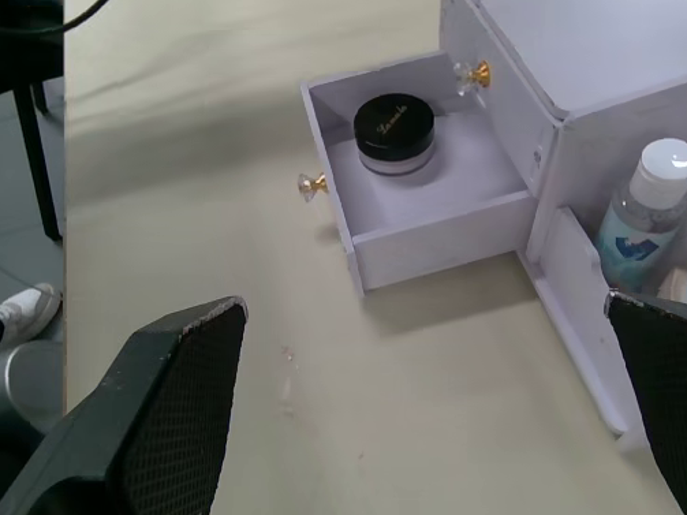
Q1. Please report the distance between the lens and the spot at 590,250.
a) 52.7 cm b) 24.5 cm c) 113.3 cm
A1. b

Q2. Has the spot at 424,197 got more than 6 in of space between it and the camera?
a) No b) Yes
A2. b

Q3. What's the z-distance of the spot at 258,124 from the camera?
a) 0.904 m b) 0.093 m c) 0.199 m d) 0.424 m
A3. d

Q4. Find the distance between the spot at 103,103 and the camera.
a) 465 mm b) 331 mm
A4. a

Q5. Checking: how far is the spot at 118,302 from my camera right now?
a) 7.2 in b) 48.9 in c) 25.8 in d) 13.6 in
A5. d

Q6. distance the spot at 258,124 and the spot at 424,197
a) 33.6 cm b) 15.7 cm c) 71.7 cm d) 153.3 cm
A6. b

